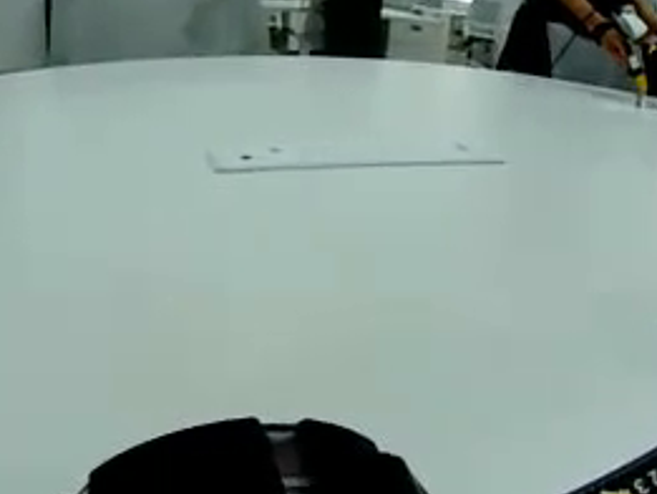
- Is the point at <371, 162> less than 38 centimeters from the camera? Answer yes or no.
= no
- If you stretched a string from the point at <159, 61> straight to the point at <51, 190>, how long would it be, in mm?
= 610
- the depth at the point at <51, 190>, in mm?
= 378
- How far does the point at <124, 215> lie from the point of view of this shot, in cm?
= 35
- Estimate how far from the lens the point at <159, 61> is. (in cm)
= 90
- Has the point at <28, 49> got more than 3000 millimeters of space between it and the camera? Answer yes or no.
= yes
